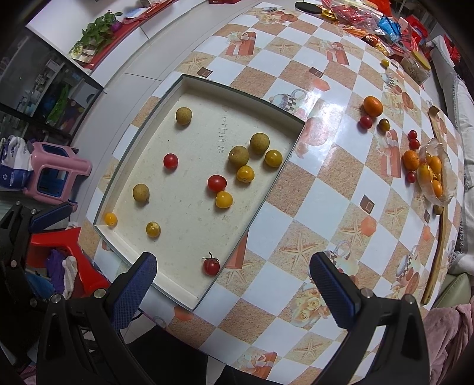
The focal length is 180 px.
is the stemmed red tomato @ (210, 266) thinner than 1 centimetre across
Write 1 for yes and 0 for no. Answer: 0
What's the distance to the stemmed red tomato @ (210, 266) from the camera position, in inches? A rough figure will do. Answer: The camera is 9 inches from the stemmed red tomato @ (210, 266).
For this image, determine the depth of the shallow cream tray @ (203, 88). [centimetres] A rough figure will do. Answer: I'd estimate 25 centimetres.
